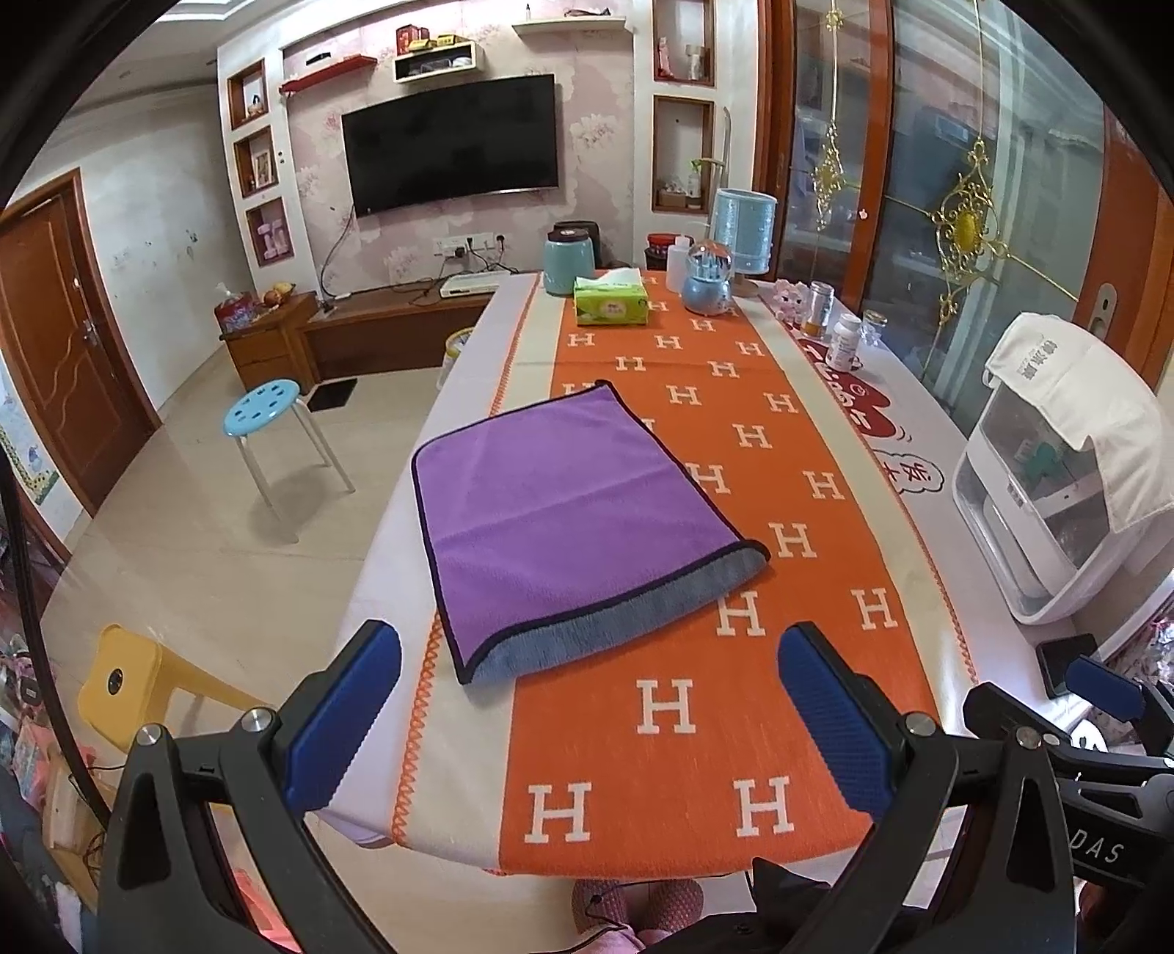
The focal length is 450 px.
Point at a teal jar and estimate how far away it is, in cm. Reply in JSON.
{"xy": [567, 261], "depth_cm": 85.7}
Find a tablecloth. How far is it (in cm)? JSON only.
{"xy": [470, 412], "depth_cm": 60.6}
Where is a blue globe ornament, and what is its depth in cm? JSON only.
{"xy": [706, 283], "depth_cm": 80.1}
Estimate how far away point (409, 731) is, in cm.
30.5
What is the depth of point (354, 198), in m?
1.775
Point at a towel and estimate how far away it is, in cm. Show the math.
Pixel: (566, 529)
Edge pixels: (430, 572), (698, 485)
Span in the image = √((698 - 430)² + (572 - 485)²) = 282 px
True span ≈ 29.6 cm
Distance from the camera = focal length · true span / span in the image = 450 · 29.6 / 282 = 47.2 cm
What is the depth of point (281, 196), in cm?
165.4
